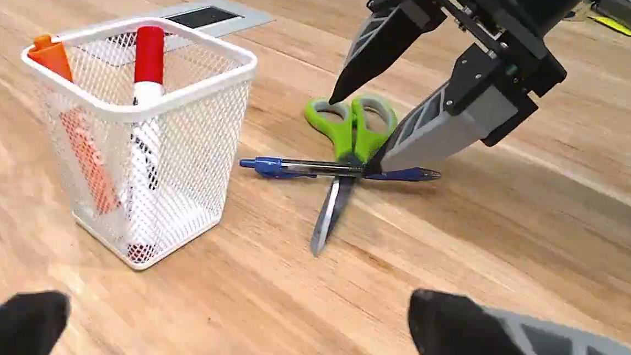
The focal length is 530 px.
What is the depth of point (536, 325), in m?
0.084
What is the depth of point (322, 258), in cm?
31.7
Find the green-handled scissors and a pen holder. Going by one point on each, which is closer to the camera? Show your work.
Green-handled scissors: at (342, 124), depth ≈ 43.6 cm
Pen holder: at (145, 170), depth ≈ 25.4 cm
Compare the depths: 25.4 < 43.6
Closer: pen holder
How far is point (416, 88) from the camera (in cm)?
53.3
